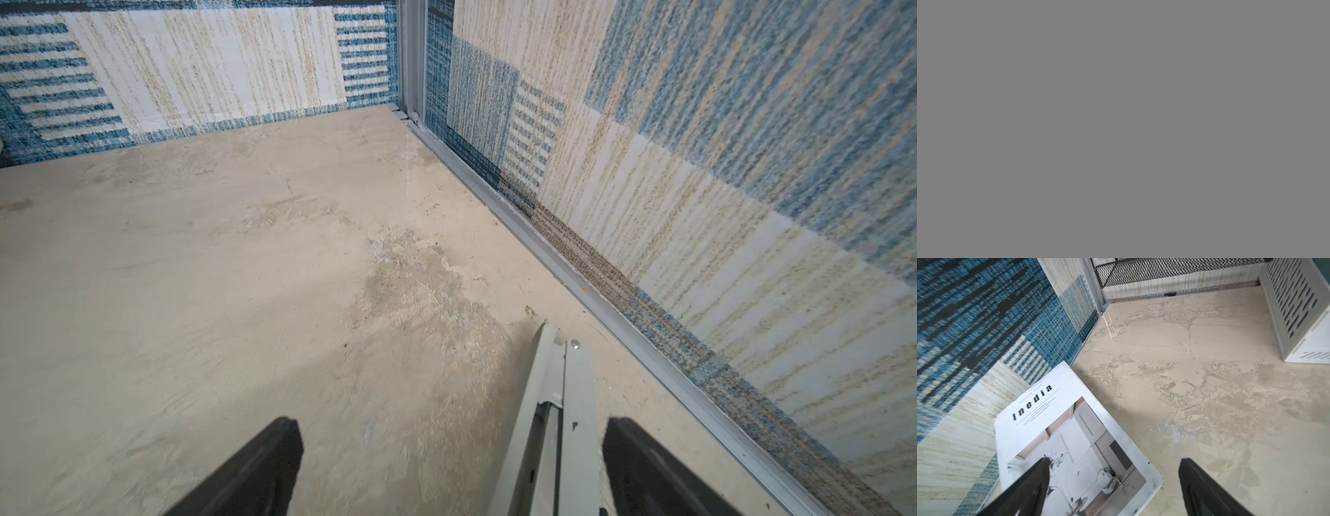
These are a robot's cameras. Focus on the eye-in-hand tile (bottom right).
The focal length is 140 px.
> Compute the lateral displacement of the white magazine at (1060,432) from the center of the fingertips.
Left by 8.8 centimeters.
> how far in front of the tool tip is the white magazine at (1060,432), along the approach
Roughly 10.1 centimeters.
